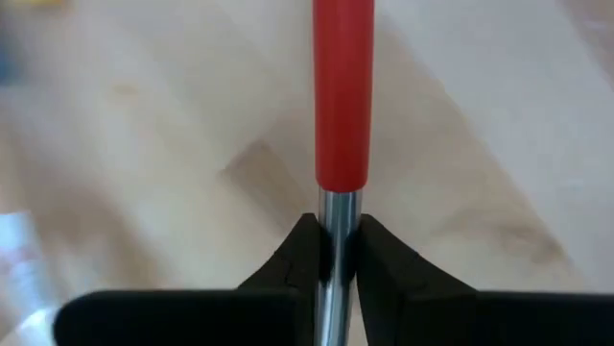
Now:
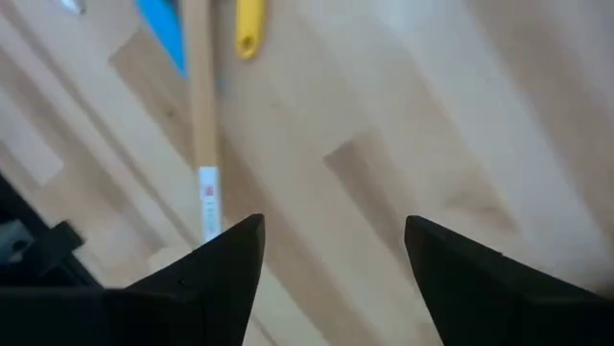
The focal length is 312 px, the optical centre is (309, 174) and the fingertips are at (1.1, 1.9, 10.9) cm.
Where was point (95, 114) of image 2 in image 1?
out of view
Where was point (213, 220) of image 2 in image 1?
[41, 298]
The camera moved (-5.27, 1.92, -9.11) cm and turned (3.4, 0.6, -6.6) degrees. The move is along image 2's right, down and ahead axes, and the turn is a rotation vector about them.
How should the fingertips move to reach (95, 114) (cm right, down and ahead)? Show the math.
Same point in image 1: out of view, so can't triangulate
Estimated depth: about 24.2 cm
Right of the camera: about -16.8 cm
Down from the camera: about -4.6 cm
Offset = (right, down, depth) - fingertips = (-16.8, -4.6, 24.2) - (1.1, 1.9, 10.9) = (-17.9, -6.5, 13.3) cm
Would the fingertips close on that exact spot? no
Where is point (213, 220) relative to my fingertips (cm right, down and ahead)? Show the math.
Same point in image 1: (41, 298)
Lens distortion: small
With the camera's turn undone = (41, 298) rotated by (-3.4, -0.6, 6.6) degrees = (15, 288)
Parallax in x = 15 - 213 = -198 px
Pixels from centre = 15 - 309 = -294 px
Depth = (focal length * move right - pixels from centre * move ahead) / parallax = (312 * (-5.27) - (-294) * (-9.11)) / (-198) = (-1644.24 - 2678.34) / (-198) = -4322.58 / (-198) = 21.8 cm
Right of the camera = (x - centre x) * depth / focal length = (213 - 309) * 21.8 / 312 = -6.7 cm
Down from the camera = (y - centre y) * depth / focal length = (220 - 174) * 21.8 / 312 = 3.2 cm
Offset = (right, down, depth) - fingertips = (-6.7, 3.2, 21.8) - (1.1, 1.9, 10.9) = (-7.8, 1.3, 10.9) cm
Would the fingertips close on that exact spot? no
